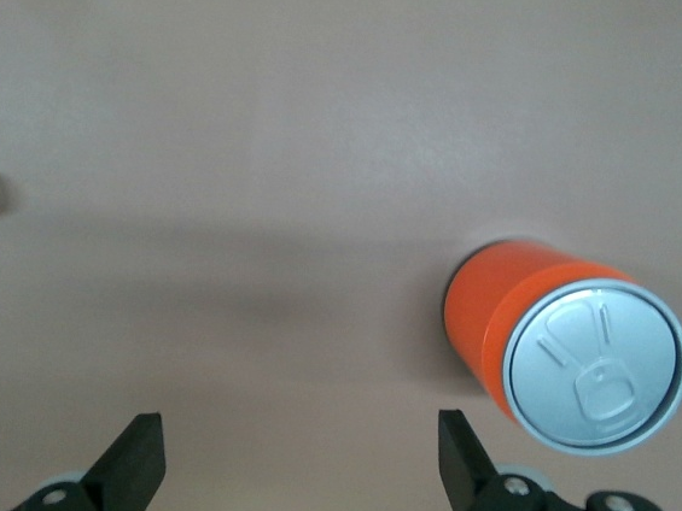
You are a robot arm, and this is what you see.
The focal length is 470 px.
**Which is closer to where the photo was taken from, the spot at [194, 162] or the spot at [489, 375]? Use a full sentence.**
Out of the spot at [194, 162] and the spot at [489, 375], closest to the camera is the spot at [489, 375].

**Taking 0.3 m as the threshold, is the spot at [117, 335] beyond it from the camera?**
yes

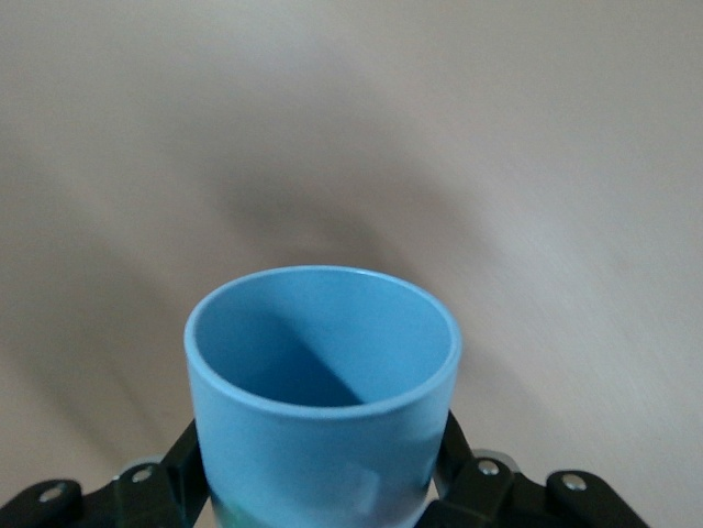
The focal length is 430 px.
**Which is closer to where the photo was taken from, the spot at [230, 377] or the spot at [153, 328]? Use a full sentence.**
Out of the spot at [230, 377] and the spot at [153, 328], closest to the camera is the spot at [230, 377].

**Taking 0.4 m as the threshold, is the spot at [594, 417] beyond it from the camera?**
no

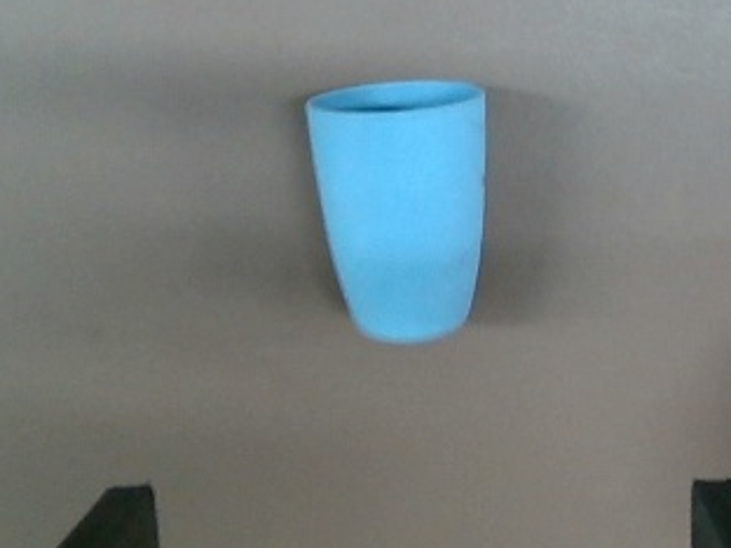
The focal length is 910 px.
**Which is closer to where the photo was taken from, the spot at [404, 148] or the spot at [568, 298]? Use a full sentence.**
Out of the spot at [404, 148] and the spot at [568, 298], closest to the camera is the spot at [404, 148].

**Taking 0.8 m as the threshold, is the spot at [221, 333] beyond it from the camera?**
no

